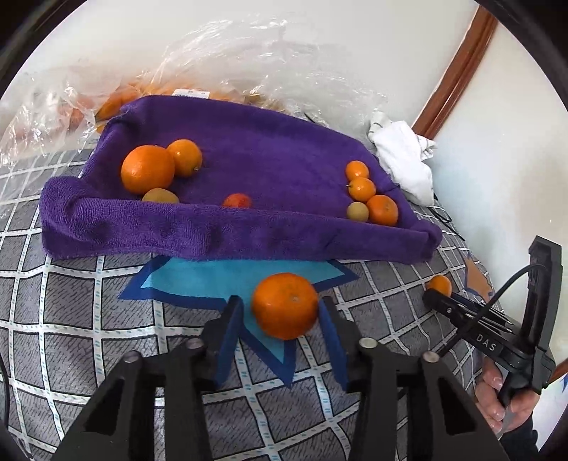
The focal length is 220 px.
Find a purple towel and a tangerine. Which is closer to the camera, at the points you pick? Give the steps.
Purple towel: pixel (248, 166), depth ≈ 21.2 cm
Tangerine: pixel (285, 304), depth ≈ 11.2 cm
Depths: 11.2 < 21.2
Closer: tangerine
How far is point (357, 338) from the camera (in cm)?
8.0
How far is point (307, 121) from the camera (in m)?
0.283
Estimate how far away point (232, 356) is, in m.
0.083
